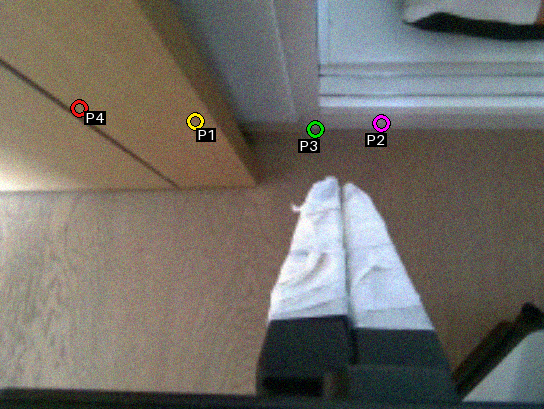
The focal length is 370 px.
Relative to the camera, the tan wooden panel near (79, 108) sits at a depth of 43 cm.
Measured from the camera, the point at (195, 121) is 45 cm away.
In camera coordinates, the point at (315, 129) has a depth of 77 cm.
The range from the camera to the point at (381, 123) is 74 cm.
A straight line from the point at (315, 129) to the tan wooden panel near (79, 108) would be 46 cm long.
